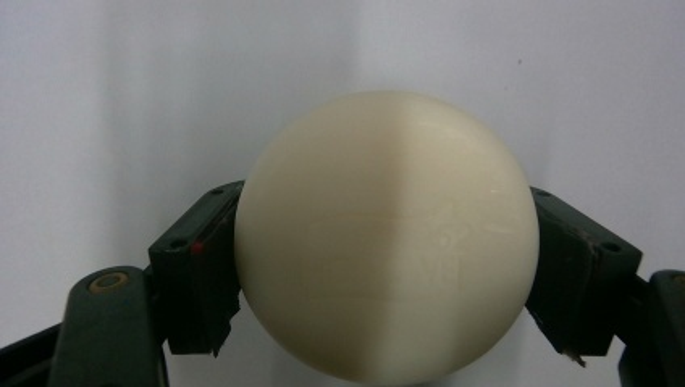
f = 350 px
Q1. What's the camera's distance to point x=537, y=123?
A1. approx. 10.3 centimeters

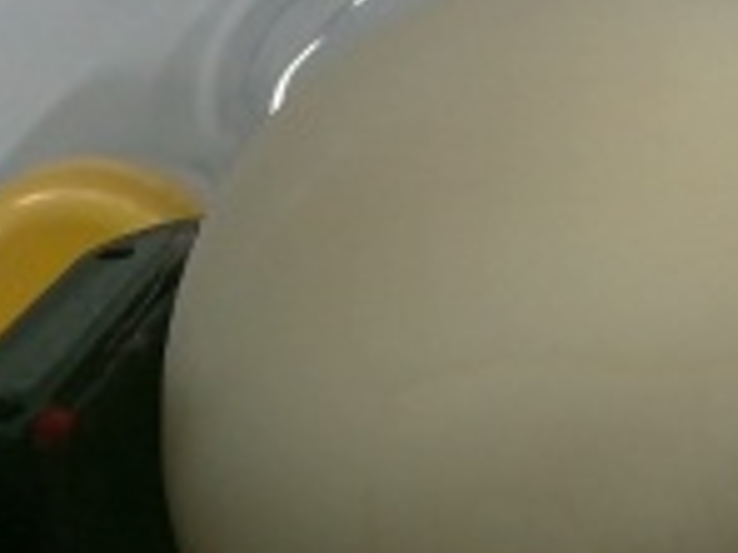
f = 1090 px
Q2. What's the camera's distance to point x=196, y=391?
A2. approx. 8.0 centimeters

